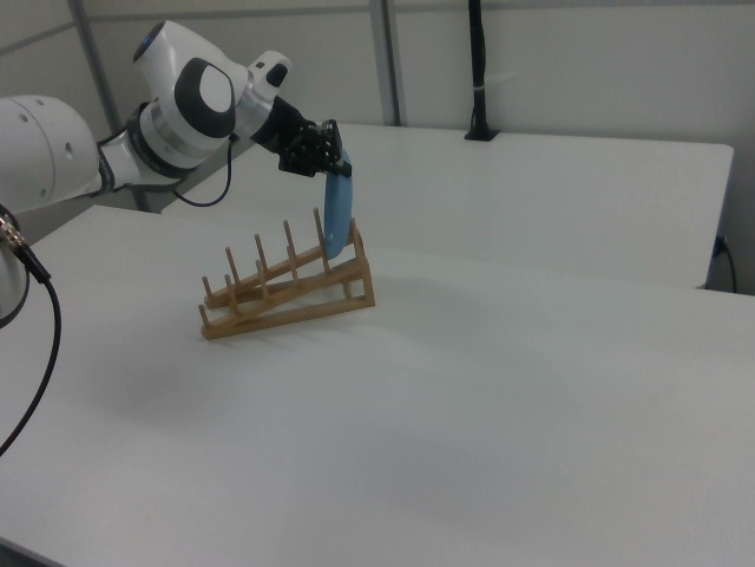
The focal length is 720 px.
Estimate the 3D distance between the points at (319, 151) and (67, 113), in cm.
43.2
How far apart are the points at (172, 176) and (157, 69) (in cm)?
13.8
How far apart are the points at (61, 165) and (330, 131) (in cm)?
43.9
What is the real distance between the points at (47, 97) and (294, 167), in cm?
45.2
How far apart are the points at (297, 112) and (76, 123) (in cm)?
39.1
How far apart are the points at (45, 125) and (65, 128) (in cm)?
2.1
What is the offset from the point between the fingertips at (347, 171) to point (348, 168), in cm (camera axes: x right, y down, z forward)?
0.3, -0.2, -2.0
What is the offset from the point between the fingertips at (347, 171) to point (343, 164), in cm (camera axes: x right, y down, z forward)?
-0.4, -0.7, -2.7
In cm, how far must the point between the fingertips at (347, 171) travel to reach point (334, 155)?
6.0
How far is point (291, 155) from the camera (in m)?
1.091
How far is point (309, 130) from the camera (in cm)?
105.6
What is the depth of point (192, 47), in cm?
93.1
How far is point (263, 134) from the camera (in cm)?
102.7
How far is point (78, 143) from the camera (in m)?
0.718
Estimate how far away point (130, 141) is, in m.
0.931
